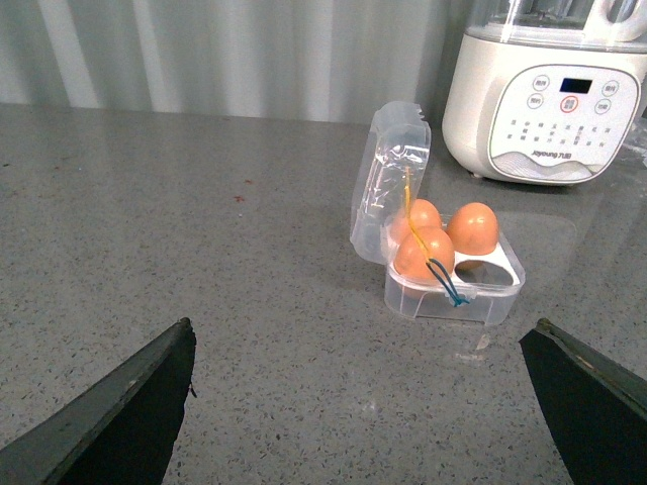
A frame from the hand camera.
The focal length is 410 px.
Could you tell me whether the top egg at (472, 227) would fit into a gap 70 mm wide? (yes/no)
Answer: yes
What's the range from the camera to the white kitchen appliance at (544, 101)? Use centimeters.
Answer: The camera is 44 cm from the white kitchen appliance at (544, 101).
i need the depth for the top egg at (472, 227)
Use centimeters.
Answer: Depth: 31 cm.
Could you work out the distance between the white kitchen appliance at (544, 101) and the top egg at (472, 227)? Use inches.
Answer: About 9 in, straight-line.
